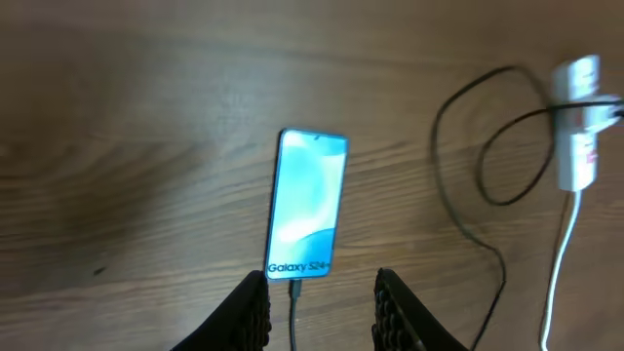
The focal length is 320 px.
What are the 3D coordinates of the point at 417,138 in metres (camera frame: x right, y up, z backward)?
(0.129, 0.046, -0.390)

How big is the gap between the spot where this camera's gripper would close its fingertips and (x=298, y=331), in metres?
0.309

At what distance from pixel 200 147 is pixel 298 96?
108mm

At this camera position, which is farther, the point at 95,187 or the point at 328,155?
the point at 328,155

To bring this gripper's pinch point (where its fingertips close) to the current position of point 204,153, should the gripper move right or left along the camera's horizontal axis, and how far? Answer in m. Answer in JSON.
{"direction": "left", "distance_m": 0.099}

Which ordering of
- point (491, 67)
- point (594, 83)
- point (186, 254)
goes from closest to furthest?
1. point (186, 254)
2. point (491, 67)
3. point (594, 83)

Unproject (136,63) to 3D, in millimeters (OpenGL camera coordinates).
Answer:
(-145, 92, -257)

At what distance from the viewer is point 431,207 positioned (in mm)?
418

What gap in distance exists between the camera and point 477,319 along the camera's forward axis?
1.642ft

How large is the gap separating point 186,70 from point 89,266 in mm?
187

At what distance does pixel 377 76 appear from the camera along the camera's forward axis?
352 millimetres

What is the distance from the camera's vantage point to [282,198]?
0.321 m

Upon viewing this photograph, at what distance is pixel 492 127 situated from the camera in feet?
1.446

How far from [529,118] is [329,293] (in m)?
0.393

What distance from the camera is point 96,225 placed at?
0.265 meters

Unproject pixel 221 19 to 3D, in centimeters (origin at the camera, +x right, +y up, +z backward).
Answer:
(-8.0, 13.8, -27.8)

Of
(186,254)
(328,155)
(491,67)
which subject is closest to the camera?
(186,254)

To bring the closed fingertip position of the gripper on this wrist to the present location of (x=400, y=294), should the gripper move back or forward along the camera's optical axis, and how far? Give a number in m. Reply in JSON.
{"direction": "back", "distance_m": 0.019}

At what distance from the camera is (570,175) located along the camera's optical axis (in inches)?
19.84

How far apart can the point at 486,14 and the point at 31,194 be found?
1.697ft

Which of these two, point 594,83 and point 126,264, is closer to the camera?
point 126,264

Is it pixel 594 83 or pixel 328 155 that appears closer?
pixel 328 155

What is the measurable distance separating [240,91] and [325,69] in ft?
0.298

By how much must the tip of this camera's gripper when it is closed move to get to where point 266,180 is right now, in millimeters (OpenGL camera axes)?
(-46, 29, -224)

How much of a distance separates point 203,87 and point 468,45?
328mm

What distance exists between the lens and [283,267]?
33.5 centimetres

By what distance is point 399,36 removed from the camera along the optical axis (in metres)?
0.355
